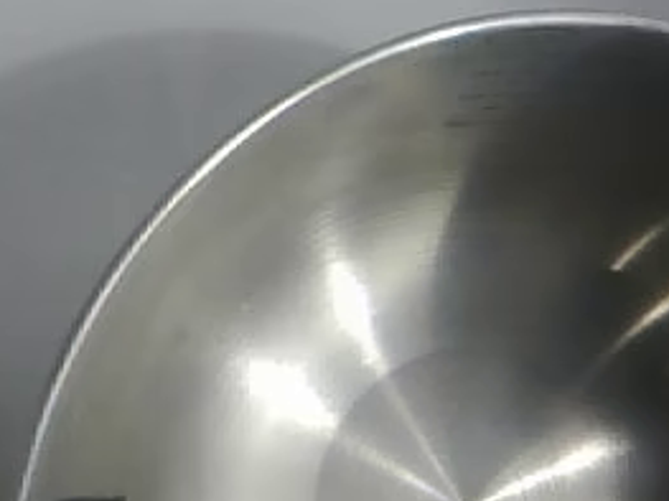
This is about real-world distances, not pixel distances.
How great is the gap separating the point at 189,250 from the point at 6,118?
0.07 m

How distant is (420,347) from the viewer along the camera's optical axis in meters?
0.32

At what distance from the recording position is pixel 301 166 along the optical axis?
0.910 feet

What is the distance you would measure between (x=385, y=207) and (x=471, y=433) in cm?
6.3

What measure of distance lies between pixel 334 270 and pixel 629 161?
0.07 meters

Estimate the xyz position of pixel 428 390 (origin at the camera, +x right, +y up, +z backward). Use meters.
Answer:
(0.023, -0.035, -0.324)

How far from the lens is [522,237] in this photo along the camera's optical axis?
0.32 metres

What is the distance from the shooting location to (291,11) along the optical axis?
12.95 inches

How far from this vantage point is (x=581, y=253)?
0.31 metres

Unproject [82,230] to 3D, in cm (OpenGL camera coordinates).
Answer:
(-5.8, 0.5, -31.7)

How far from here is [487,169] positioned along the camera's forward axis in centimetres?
29.9

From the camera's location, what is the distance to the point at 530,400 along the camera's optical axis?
0.33m

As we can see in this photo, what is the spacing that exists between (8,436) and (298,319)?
7.1cm

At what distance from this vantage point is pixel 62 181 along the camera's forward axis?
31.7 cm

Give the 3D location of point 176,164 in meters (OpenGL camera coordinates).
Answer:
(-0.037, 0.021, -0.322)

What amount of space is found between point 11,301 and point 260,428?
64mm

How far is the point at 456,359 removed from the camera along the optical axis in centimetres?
32.5

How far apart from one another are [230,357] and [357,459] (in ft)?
0.14
